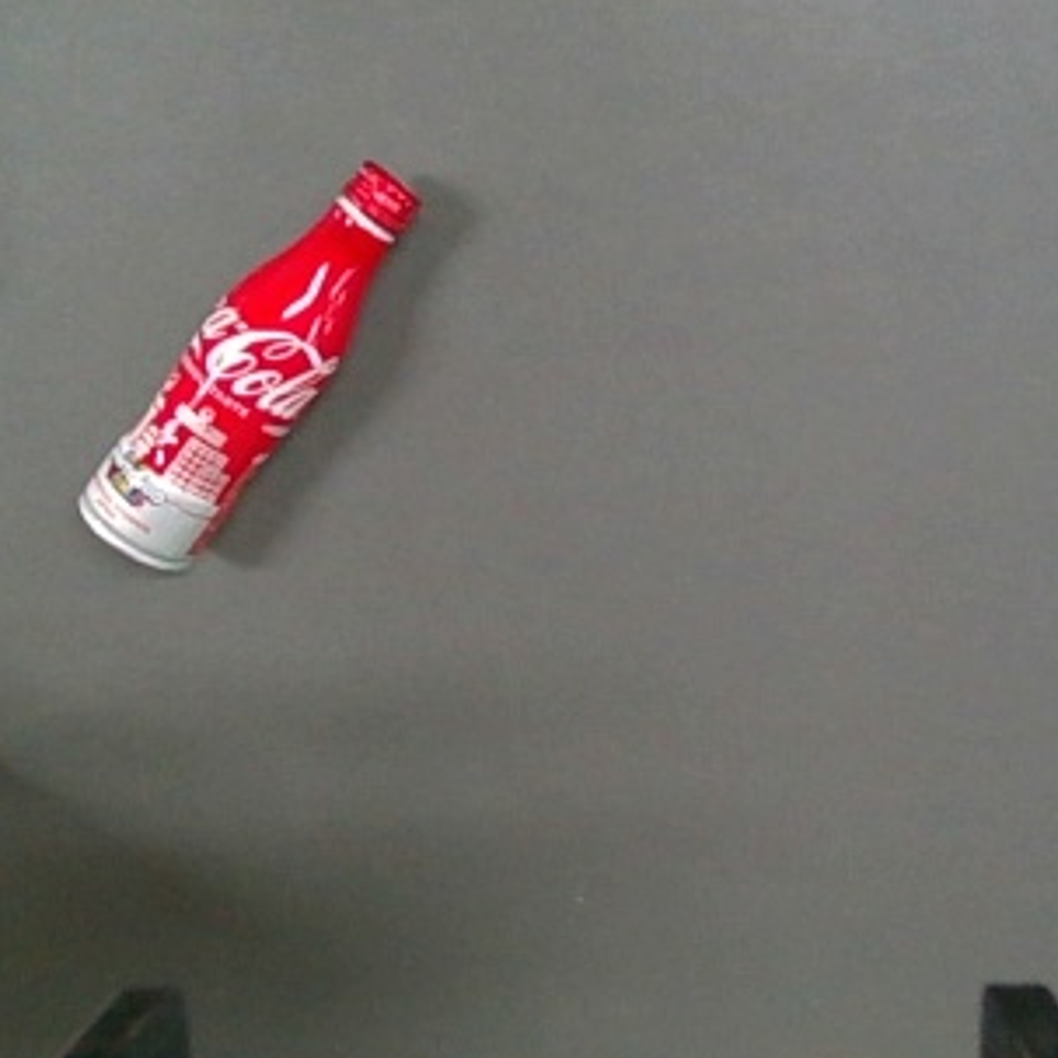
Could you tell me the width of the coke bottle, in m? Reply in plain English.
For the coke bottle, the width is 0.05 meters.
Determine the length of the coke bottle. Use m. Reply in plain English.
The estimate for the length of the coke bottle is 0.18 meters.
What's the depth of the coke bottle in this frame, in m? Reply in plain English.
Along the camera's viewing axis, the coke bottle is 0.52 meters out.
